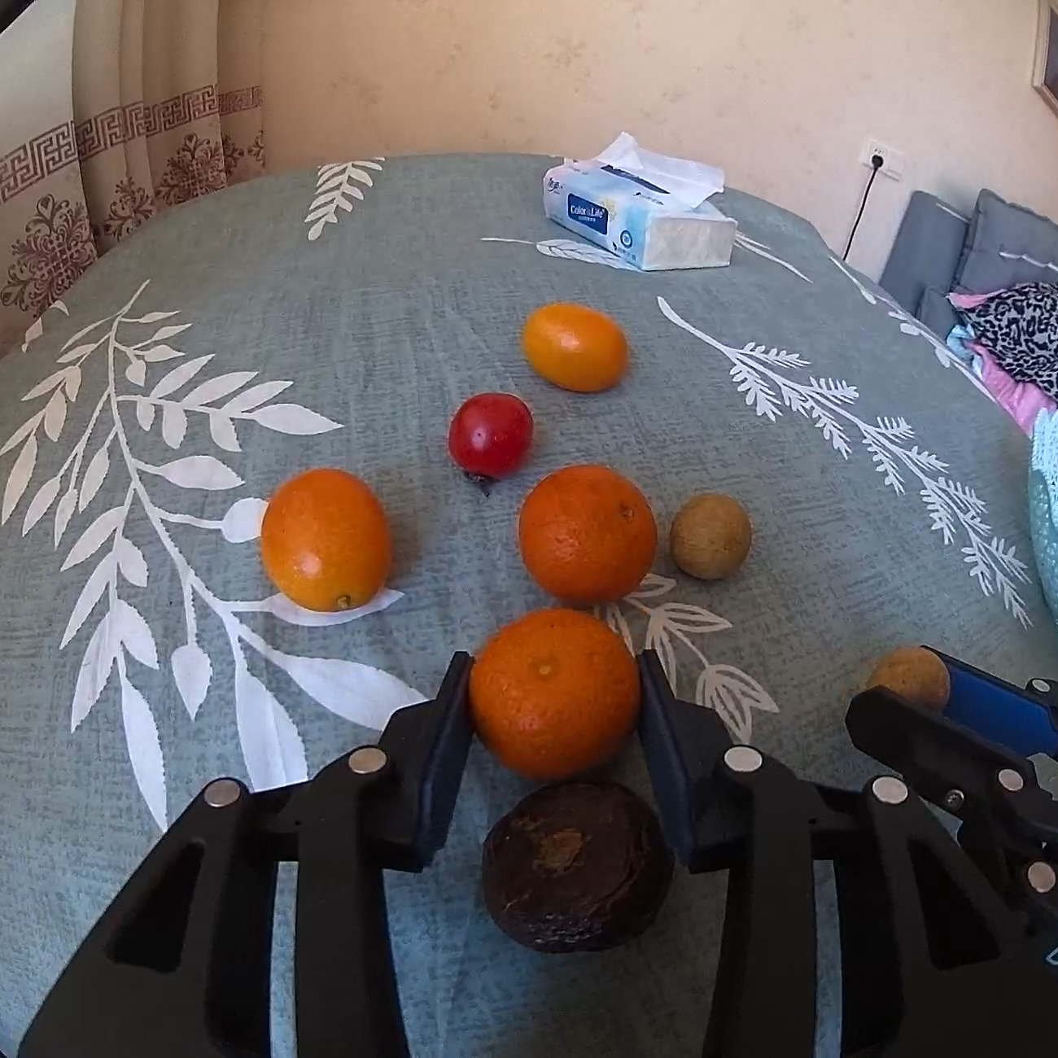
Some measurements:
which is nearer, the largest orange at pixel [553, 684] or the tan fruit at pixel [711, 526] The largest orange.
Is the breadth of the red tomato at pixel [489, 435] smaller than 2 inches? Yes.
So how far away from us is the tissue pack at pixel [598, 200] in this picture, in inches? 11.3 inches.
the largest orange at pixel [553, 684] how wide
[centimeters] 3.7 centimeters.
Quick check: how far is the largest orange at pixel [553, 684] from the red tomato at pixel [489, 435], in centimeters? 8.6 centimeters.
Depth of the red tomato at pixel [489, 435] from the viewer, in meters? 0.154 meters.
